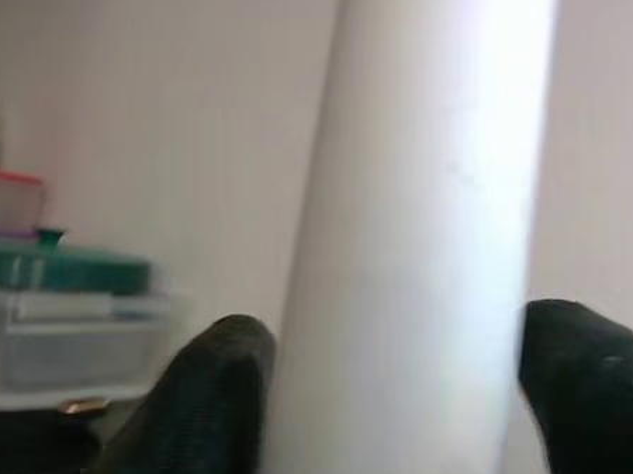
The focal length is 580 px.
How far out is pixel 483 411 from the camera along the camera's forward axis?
69mm

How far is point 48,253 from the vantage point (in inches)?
32.13

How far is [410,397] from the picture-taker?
0.217ft

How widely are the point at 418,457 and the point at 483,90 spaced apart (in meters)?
0.046

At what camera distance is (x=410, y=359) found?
0.221 feet

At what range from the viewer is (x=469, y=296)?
2.77 inches

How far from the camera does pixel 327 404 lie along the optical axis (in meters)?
0.068

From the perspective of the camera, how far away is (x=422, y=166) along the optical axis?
2.81 inches

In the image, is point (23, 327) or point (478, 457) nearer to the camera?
point (478, 457)

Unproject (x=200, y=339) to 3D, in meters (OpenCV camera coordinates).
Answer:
(-0.016, 0.014, 0.080)

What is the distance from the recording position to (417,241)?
70 mm

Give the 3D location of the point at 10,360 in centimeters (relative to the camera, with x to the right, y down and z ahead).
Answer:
(-38.2, 15.6, 73.6)

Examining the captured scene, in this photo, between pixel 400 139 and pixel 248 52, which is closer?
pixel 400 139

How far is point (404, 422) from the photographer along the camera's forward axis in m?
0.065

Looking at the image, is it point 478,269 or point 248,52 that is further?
point 248,52

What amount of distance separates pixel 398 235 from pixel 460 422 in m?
0.024

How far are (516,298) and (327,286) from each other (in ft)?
0.086

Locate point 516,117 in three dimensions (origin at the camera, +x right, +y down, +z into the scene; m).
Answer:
(0.026, -0.016, 0.075)
